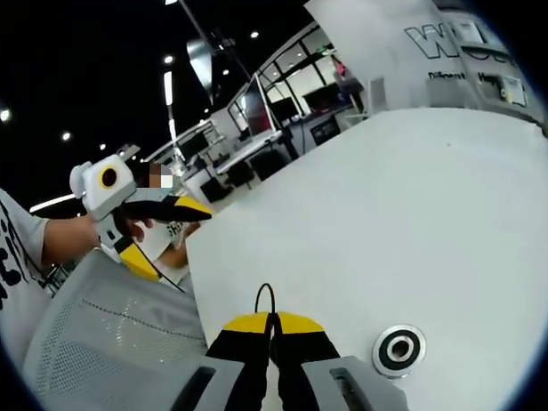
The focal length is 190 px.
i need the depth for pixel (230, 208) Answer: In camera coordinates, pixel (230, 208) has a depth of 0.544 m.
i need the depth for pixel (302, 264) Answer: In camera coordinates, pixel (302, 264) has a depth of 0.227 m.
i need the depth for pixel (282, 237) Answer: In camera coordinates, pixel (282, 237) has a depth of 0.299 m.
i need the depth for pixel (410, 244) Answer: In camera coordinates, pixel (410, 244) has a depth of 0.168 m.
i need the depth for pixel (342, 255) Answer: In camera coordinates, pixel (342, 255) has a depth of 0.208 m.
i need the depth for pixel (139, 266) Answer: In camera coordinates, pixel (139, 266) has a depth of 0.138 m.
